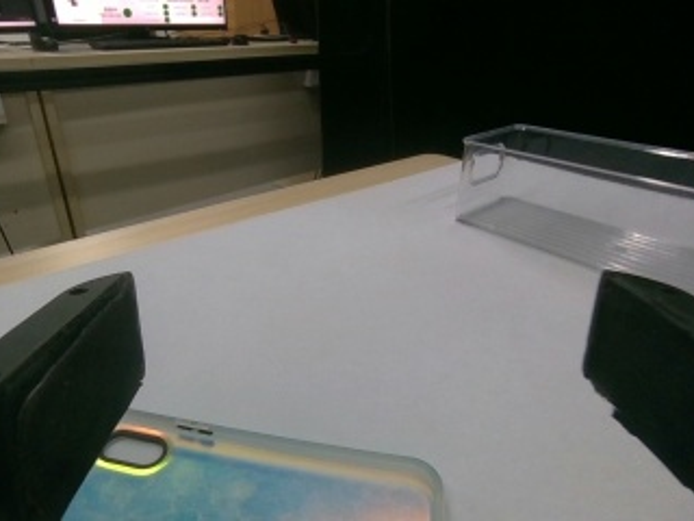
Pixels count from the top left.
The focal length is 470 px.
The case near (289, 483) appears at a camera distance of 7 in.
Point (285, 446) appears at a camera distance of 8 in.
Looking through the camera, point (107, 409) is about 3 in away.
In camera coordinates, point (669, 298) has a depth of 3 in.
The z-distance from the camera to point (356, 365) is 10 in.
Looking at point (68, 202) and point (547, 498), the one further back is point (68, 202).
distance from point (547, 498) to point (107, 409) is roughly 7 in
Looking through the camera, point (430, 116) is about 52 in away.
